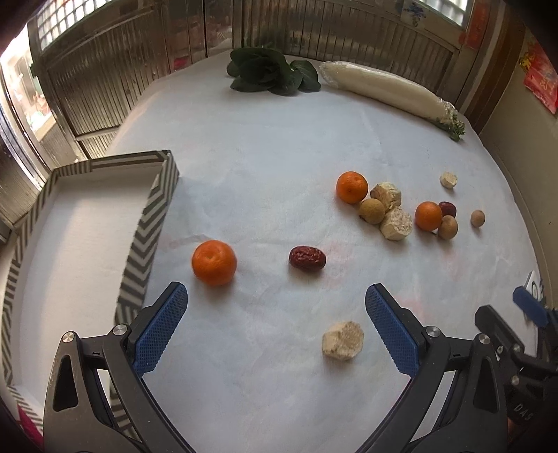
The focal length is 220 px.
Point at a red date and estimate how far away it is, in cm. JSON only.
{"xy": [307, 258], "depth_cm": 16.0}
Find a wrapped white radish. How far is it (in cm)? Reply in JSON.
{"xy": [387, 91], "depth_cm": 31.1}
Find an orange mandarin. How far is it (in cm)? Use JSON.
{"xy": [213, 262], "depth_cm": 14.0}
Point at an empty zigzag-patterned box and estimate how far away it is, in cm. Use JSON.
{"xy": [146, 223], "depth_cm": 14.9}
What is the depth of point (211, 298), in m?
0.153
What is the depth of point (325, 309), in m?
0.154
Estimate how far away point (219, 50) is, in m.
0.418
